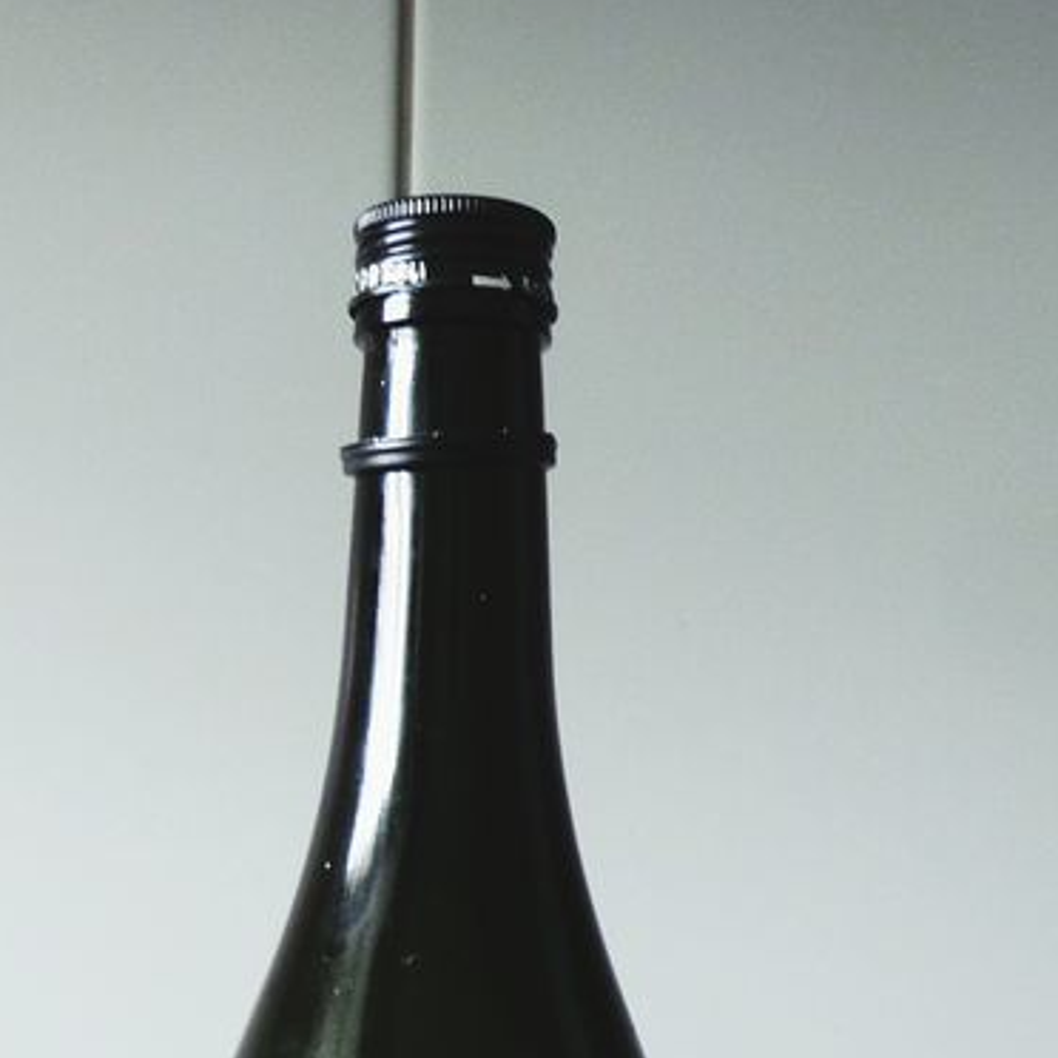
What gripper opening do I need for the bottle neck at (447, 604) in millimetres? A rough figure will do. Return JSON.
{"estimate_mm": 30}

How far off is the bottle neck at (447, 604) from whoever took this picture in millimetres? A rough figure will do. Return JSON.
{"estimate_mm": 692}

